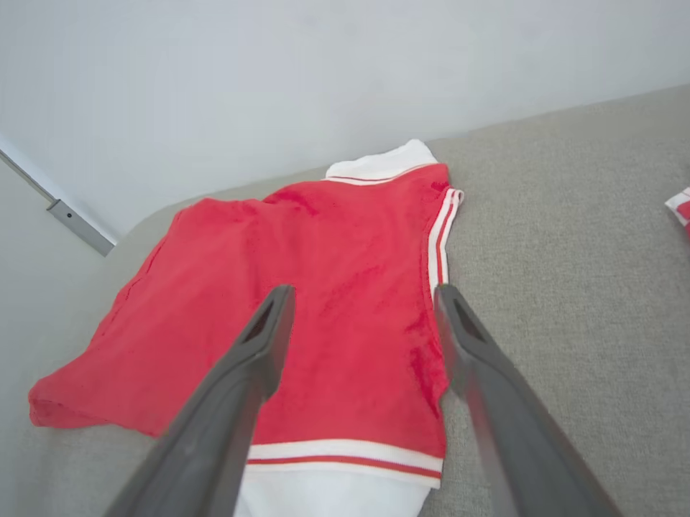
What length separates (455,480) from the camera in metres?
0.18

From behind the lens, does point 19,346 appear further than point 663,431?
Yes

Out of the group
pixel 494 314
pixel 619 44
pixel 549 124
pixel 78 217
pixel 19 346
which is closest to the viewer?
pixel 494 314

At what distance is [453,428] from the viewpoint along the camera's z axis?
194mm

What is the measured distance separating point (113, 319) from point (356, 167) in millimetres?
333

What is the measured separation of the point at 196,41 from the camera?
22.60 inches

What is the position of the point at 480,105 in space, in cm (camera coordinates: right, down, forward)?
(20.8, -23.6, 52.6)

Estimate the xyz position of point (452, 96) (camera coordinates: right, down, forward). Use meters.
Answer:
(0.164, -0.248, 0.526)

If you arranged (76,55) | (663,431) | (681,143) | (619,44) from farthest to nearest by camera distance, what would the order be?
(76,55) → (619,44) → (681,143) → (663,431)

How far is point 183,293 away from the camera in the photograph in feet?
1.21

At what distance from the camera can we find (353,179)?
40.1 cm

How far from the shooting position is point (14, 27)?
2.091 feet

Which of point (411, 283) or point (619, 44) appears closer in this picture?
point (411, 283)

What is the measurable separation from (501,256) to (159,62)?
2.171 ft

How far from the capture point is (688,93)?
0.30 m

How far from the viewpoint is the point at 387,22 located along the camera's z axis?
0.48 m

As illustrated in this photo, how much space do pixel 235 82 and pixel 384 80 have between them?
0.846ft

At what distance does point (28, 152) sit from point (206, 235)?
2.594 ft

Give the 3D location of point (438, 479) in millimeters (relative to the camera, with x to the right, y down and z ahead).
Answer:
(49, 116, 179)

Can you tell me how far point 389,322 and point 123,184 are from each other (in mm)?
896

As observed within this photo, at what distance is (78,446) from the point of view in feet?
1.07

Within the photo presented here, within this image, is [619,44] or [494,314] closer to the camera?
[494,314]

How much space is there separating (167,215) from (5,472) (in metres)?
0.38
